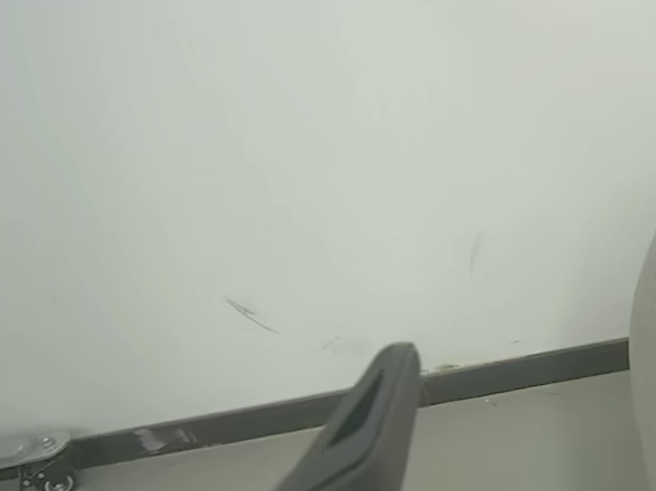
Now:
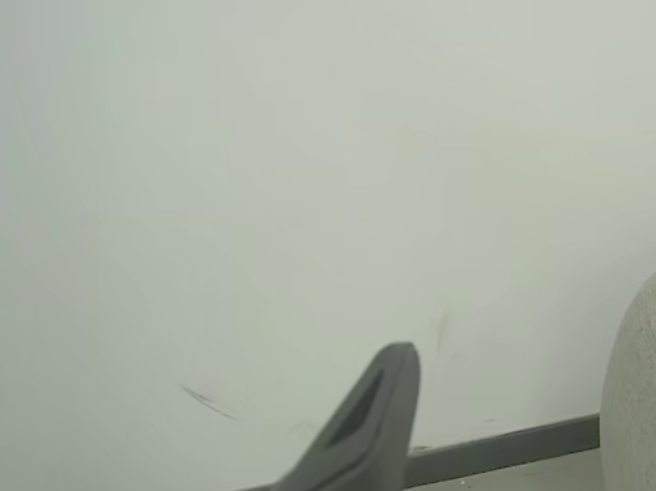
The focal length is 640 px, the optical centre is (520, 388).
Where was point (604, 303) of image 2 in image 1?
[632, 228]
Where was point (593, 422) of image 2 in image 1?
[622, 346]
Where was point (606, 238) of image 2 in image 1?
[638, 162]
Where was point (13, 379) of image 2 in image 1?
[68, 287]
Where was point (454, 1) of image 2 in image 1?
out of view
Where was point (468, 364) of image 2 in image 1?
[498, 285]
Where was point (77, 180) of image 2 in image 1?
[134, 92]
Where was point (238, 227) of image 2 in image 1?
[286, 142]
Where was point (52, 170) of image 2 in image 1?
[111, 81]
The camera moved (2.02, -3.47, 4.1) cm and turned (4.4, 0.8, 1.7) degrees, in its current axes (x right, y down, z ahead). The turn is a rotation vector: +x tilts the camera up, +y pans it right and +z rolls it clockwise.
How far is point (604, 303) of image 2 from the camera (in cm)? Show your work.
In image 1: (632, 228)
Lens distortion: small
With the camera's turn undone = (632, 228) rotated by (-4.4, -0.8, -1.7) degrees = (617, 277)
Parallax in y = 277 − 303 = -26 px
Pixels from centre = 277 − 388 = -111 px
Depth = (focal length × move down − pixels from centre × move ahead) ÷ parallax = (640 × (-3.47) − (-111) × 4.1) ÷ (-26) = (-2220.8 − (-455.1)) ÷ (-26) = -1765.7 ÷ (-26) = 67.9 cm
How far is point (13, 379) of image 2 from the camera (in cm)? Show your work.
In image 1: (68, 287)
Lens distortion: too large to triangulate
Estimated depth ≈ 67.7 cm
